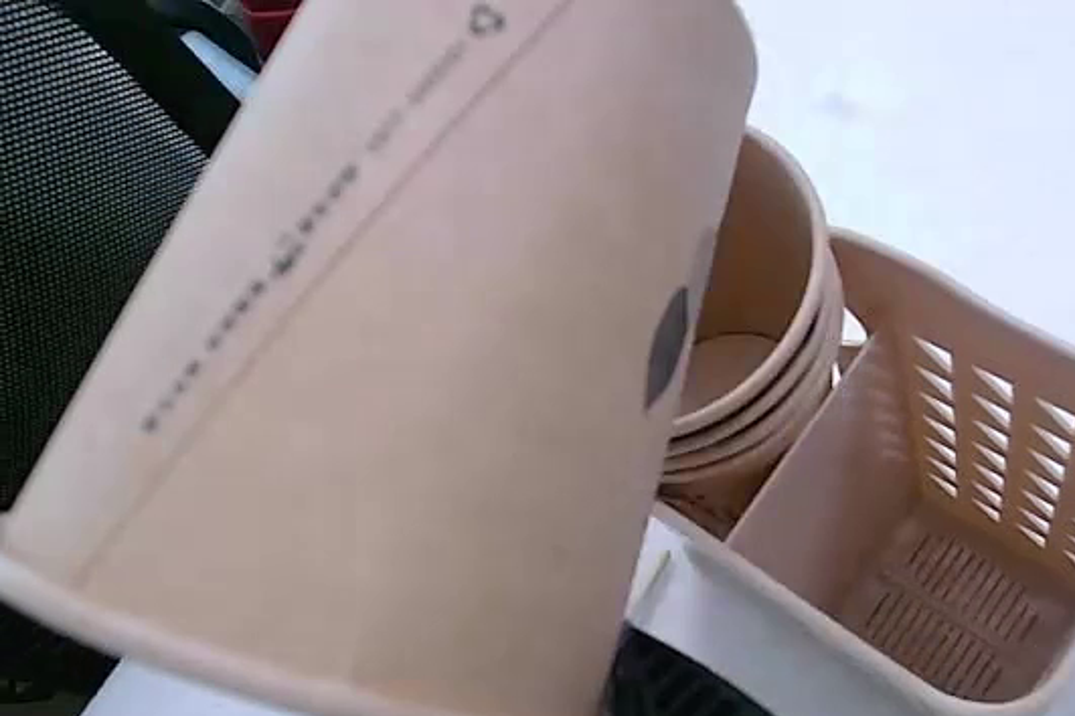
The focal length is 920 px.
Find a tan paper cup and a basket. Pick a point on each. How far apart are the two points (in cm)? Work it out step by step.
Tan paper cup: at (772, 251), depth ≈ 22.3 cm
Basket: at (960, 520), depth ≈ 30.8 cm
Difference across the image ≈ 10.3 cm
Depth difference = 30.8 − 22.3 = 8.5 cm
Total distance = √(difference across the image² + depth difference²) = √(10.3² + 8.5²) = 13.4 cm
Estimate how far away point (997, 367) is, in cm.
21.0
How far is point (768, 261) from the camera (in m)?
0.23
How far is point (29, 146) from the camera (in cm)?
43.0
